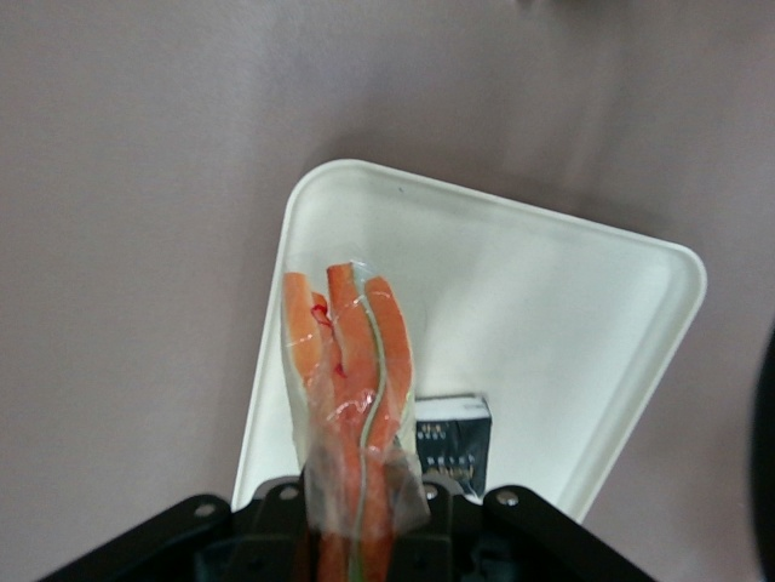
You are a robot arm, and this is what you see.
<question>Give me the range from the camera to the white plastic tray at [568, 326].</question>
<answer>30.6 centimetres.</answer>
